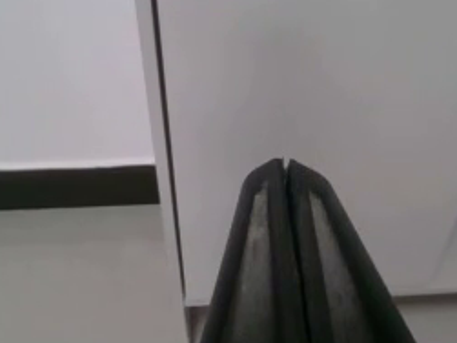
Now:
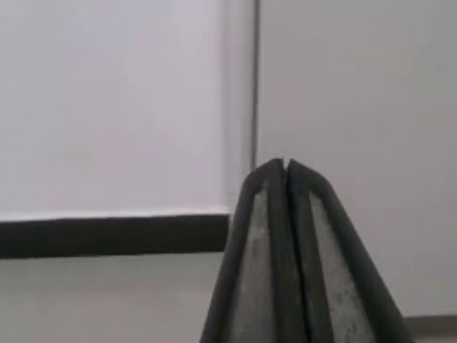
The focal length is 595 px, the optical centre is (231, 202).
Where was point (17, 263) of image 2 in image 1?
out of view
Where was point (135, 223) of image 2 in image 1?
[71, 177]
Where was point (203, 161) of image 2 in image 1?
[141, 109]
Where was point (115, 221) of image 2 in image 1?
[48, 175]
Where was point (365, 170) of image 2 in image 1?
[301, 149]
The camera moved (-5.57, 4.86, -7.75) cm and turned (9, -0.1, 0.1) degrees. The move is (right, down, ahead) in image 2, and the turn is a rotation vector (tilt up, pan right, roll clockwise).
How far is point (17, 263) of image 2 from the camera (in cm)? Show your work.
In image 1: out of view, so can't triangulate
Depth ≈ 73.0 cm
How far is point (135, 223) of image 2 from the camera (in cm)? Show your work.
In image 1: (71, 177)
Lens distortion: small
Corrected for the turn = (71, 177) rotated by (-9, 0.1, -0.1) degrees = (71, 271)
Shift in x = 71 − 135 = -64 px
Pixels from centre = 71 − 231 = -160 px
Depth = (focal length × move right − pixels from centre × move ahead) / shift = (595 × (-5.57) − (-160) × (-7.75)) / (-64) = (-3314.15 − 1240) / (-64) = -4554.15 / (-64) = 71.2 cm
